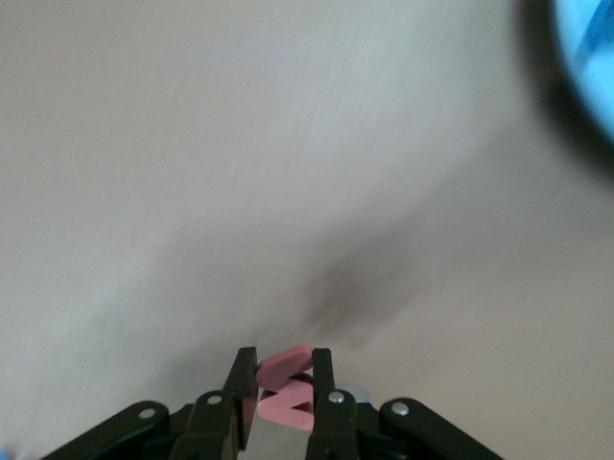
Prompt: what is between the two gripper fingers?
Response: a pink piece is between the two gripper fingers.

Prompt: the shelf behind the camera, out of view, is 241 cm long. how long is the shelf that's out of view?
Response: 241 cm

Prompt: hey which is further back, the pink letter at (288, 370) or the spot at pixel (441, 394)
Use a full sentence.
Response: Comparing how far the pink letter at (288, 370) and the spot at pixel (441, 394) are from the camera, the farther is the spot at pixel (441, 394).

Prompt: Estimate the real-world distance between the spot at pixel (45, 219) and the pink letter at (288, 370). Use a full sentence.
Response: The distance of the spot at pixel (45, 219) from the pink letter at (288, 370) is about 15.4 cm.

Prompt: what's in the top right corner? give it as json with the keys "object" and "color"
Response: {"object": "rounded object, only partly in view", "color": "blue"}

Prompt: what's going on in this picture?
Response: a black gripper is holding a pink piece over a plain greyish surface, with part of a bright blue object showing in one corner.

